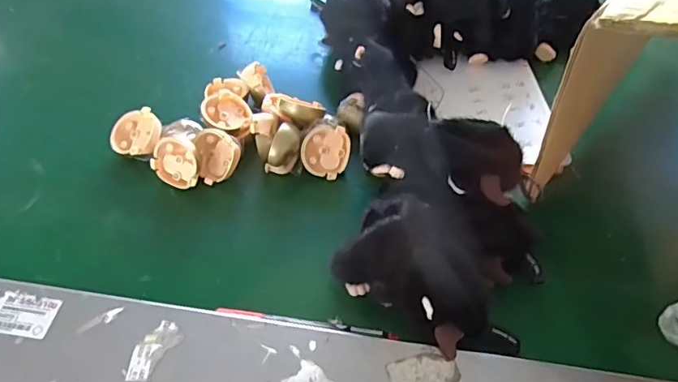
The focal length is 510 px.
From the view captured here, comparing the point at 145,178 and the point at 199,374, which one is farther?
the point at 145,178

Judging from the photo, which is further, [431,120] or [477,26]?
[477,26]

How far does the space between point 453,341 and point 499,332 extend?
45 mm

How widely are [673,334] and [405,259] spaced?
0.692ft

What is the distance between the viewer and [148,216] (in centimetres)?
47.0

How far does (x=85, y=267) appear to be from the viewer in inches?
17.26

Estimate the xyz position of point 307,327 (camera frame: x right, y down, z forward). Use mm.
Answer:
(-23, 102, 381)

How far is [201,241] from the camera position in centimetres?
46.3

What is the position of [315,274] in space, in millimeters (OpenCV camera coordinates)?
(-22, 75, 458)

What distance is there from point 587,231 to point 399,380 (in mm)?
243

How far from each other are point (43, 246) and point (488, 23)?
1.697ft

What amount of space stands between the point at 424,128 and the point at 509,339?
18.3cm

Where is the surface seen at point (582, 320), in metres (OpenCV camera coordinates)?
(0.210, 0.112, 0.440)

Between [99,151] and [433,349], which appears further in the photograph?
[99,151]

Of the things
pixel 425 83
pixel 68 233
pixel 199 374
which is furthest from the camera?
pixel 425 83

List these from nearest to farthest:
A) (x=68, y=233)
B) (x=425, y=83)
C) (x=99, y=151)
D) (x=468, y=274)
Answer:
(x=468, y=274)
(x=68, y=233)
(x=99, y=151)
(x=425, y=83)

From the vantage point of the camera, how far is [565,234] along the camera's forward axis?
0.47 m

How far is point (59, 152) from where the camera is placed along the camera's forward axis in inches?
20.35

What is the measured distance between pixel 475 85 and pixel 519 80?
0.172 ft

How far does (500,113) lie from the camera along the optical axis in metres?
0.57

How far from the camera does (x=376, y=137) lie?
45.7 centimetres

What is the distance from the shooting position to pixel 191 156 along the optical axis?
1.552ft

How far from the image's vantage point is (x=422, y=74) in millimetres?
596
